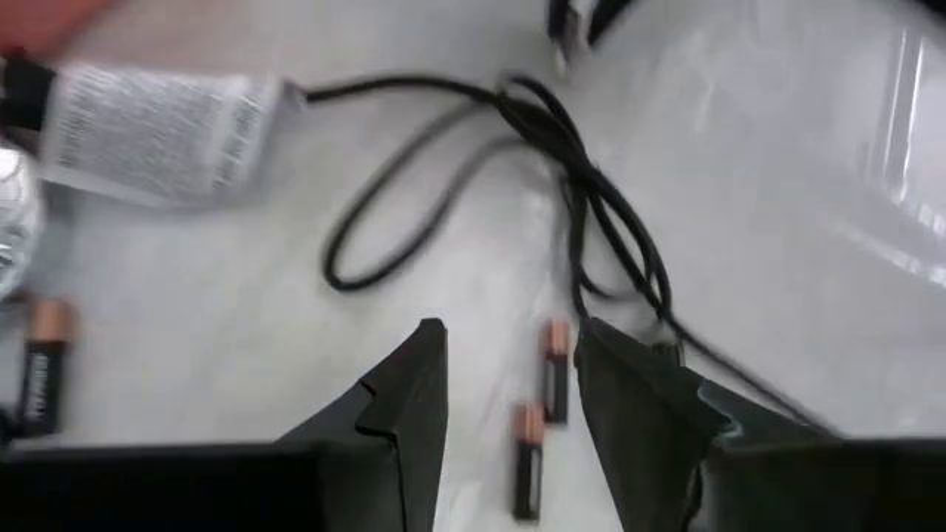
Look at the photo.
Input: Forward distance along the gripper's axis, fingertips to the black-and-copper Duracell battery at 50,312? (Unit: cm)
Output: 4.8
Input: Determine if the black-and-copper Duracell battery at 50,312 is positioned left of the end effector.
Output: Yep
